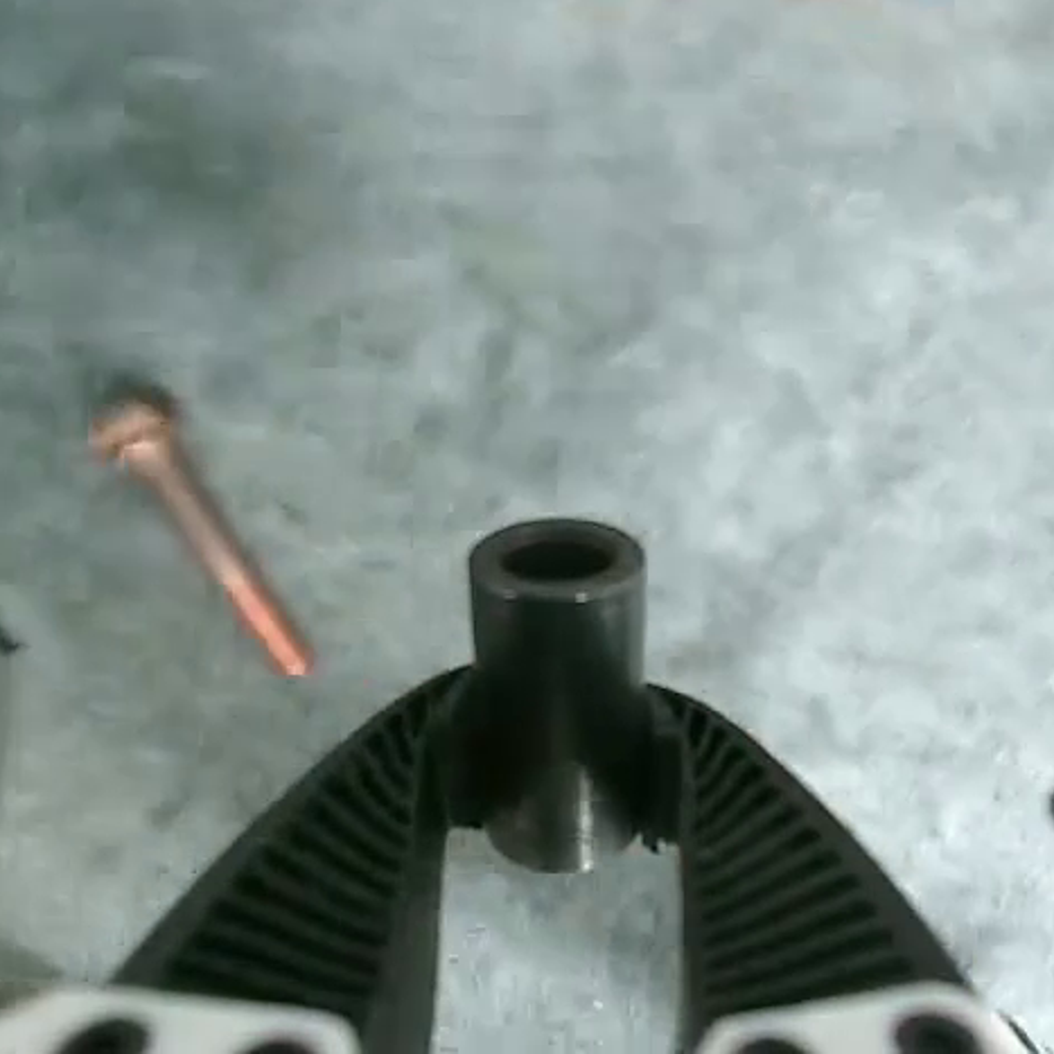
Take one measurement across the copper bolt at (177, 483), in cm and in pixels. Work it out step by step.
Physical size ≈ 6.2 cm
Edges: (113, 407), (293, 622)
Size in pixels = √((293 − 113)² + (622 − 407)²) = 280 px
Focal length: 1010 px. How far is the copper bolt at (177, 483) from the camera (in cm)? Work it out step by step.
Depth = focal length × physical size / size in pixels = 1010 × 6.2 / 280 = 22.4 cm
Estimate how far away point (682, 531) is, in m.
0.228
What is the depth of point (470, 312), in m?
0.216
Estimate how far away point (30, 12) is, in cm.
20.2
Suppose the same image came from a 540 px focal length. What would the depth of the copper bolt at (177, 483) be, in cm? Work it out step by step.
Depth = focal length × physical size / size in pixels = 540 × 6.2 / 280 = 12.0 cm
